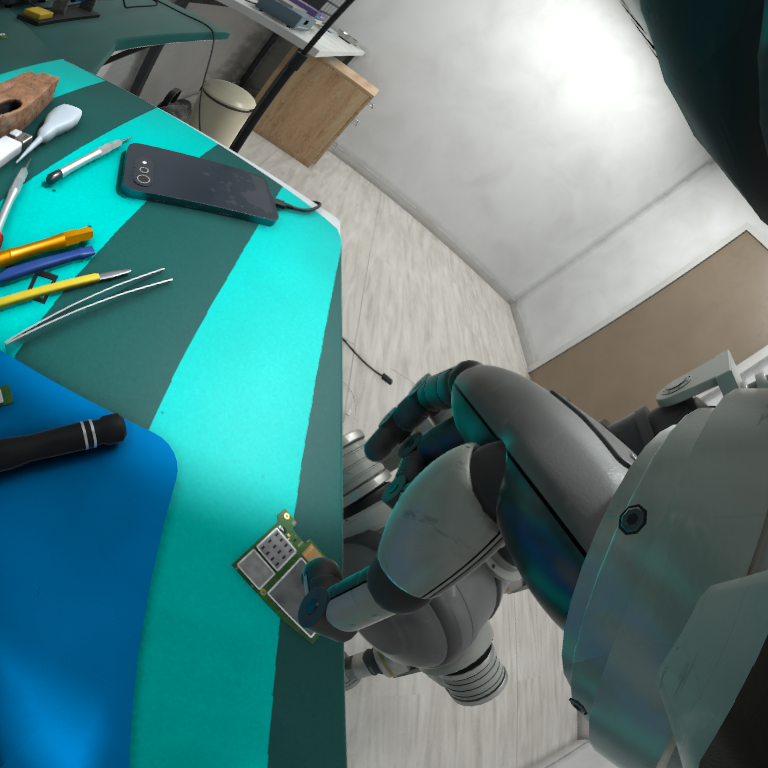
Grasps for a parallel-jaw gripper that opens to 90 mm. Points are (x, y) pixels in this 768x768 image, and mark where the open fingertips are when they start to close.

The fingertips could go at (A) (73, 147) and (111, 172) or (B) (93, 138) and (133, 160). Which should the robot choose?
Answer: A

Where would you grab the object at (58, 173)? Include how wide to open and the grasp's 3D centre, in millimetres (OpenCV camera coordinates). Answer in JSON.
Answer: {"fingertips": [[69, 151], [102, 175]], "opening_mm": 44, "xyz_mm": [-237, -176, 203]}

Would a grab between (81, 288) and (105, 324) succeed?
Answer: Yes

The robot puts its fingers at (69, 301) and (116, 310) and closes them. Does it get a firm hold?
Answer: No

